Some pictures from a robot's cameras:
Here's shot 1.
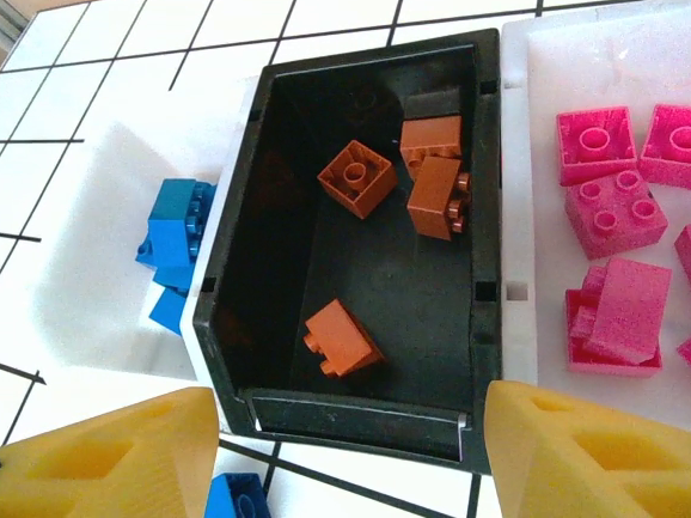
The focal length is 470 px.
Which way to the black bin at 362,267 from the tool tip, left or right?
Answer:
right
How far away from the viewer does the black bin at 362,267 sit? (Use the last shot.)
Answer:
~10.4 inches
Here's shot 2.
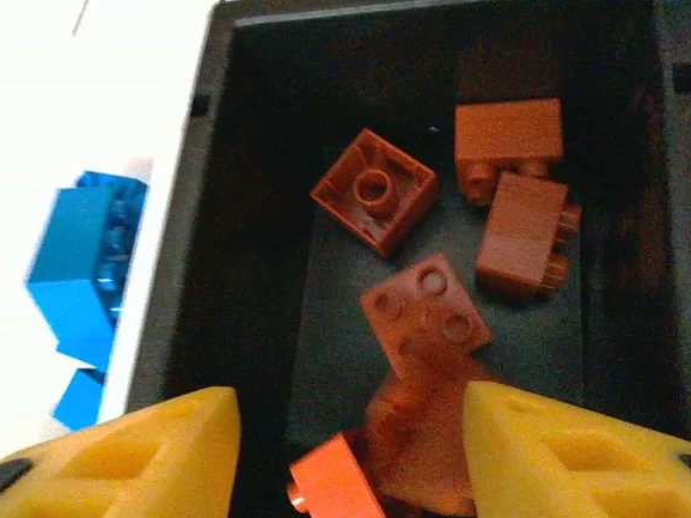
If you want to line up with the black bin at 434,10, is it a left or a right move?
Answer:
right
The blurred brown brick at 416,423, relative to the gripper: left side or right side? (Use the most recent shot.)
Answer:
right
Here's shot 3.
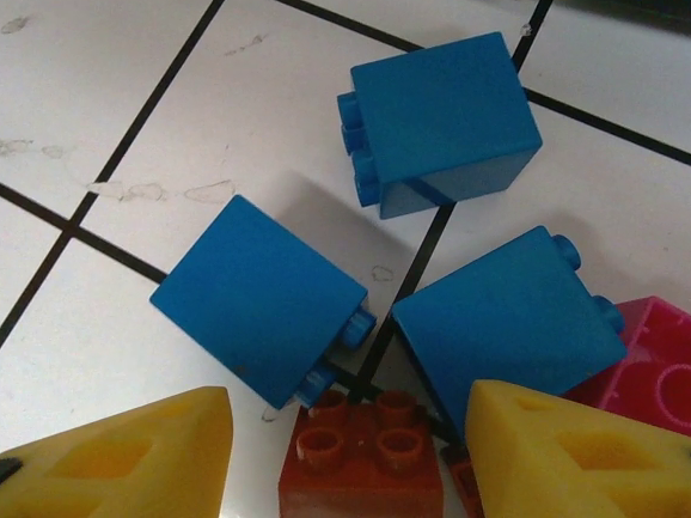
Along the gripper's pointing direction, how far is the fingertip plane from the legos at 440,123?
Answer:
~1.7 inches
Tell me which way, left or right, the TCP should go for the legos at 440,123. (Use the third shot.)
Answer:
right
